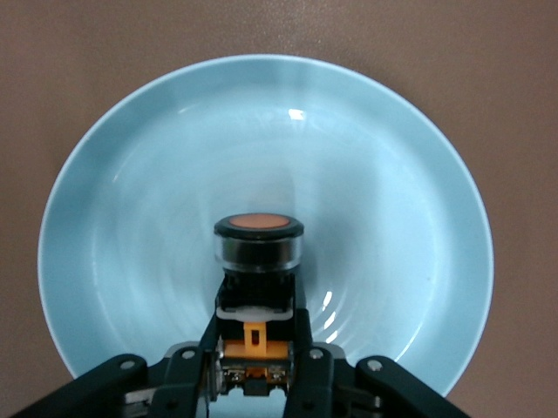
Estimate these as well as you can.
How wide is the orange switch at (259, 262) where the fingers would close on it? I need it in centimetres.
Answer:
approx. 3.1 cm
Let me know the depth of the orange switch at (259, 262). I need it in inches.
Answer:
approx. 4.7 in
